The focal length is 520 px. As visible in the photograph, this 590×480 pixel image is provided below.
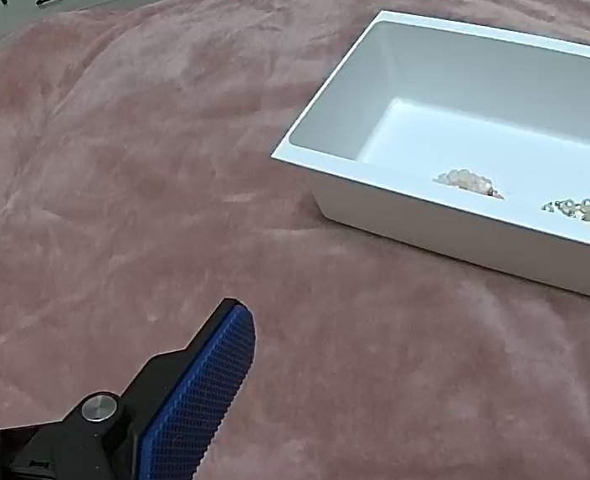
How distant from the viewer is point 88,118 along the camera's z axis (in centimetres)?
57.7

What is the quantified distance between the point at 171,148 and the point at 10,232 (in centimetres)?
20.5

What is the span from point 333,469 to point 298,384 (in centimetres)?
6.7

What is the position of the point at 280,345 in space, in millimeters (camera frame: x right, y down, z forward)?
(-13, 78, 379)

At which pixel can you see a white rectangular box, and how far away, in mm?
(396, 89), 481 mm

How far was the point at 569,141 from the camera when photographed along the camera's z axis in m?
0.41

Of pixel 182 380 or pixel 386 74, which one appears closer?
pixel 182 380

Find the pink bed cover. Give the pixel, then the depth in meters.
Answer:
[94, 216], 0.492 meters

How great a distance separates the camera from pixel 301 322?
0.39 m

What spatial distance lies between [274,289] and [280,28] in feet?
1.18

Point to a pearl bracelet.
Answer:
(586, 212)

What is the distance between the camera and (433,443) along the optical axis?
12.12 inches

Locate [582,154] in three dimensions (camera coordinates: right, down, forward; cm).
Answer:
(25.0, -7.2, 39.6)

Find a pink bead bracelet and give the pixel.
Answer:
[469, 180]

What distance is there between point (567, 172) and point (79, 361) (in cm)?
44.8

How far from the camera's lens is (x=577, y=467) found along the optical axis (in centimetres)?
26.5

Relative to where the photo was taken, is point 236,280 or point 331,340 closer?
point 331,340

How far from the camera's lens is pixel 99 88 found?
24.17 inches

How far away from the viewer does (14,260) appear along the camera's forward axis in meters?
0.47

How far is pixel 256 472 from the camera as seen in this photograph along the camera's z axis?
332 mm

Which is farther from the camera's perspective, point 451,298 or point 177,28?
point 177,28
